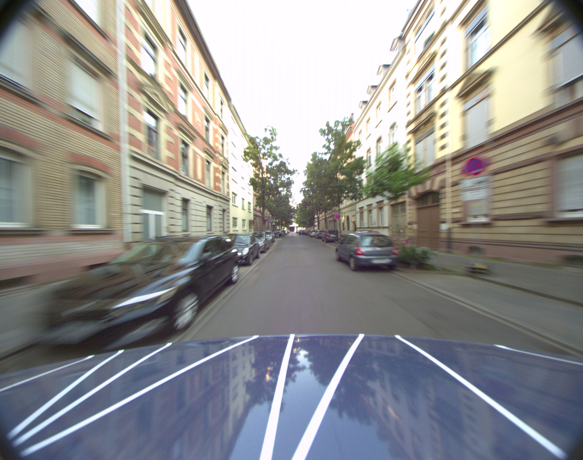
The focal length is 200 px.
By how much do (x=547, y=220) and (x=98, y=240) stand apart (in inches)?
588

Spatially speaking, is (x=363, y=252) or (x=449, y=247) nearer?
(x=363, y=252)

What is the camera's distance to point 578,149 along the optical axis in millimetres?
6018

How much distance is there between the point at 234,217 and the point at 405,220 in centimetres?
1689

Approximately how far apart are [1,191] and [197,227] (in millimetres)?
9054

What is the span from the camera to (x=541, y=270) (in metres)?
6.79

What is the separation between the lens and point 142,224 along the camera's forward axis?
9065 mm

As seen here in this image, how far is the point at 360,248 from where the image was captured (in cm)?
722

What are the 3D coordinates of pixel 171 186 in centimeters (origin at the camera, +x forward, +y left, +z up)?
(1084, 641, 242)

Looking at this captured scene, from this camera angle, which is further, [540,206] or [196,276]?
[540,206]

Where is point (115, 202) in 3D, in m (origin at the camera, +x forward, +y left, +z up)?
(7.63, 6.60, 1.13)

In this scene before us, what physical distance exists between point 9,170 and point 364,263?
10.2 m

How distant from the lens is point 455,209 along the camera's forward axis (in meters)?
10.6

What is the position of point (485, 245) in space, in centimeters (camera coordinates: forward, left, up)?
(885, -833, -57)

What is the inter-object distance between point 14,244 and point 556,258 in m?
15.0

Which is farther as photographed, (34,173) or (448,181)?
(448,181)

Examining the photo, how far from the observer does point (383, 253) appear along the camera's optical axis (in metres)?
7.02

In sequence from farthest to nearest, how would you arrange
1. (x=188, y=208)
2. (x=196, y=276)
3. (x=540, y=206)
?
(x=188, y=208)
(x=540, y=206)
(x=196, y=276)

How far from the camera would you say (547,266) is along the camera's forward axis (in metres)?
6.66

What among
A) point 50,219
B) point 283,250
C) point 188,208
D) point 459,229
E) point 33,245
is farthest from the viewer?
point 283,250

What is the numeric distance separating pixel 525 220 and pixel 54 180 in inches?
591

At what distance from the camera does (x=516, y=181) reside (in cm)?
762

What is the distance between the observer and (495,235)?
27.8 ft
